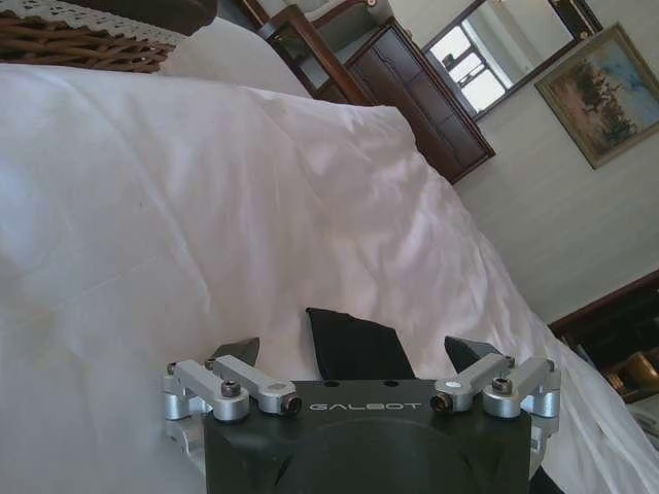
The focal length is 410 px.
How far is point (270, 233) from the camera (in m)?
0.253
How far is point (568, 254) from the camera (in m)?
3.256
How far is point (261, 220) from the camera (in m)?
0.249
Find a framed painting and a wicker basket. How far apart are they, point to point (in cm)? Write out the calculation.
Framed painting: pixel (602, 92), depth ~ 285.4 cm
Wicker basket: pixel (31, 40), depth ~ 23.5 cm
Offset in the image plane ~ 232.8 cm
Depth offset = 285.4 - 23.5 = 261.9 cm
Straight-line distance = sqrt(offset in the image plane**2 + depth offset**2) = sqrt(232.8**2 + 261.9**2) = 350.4 cm
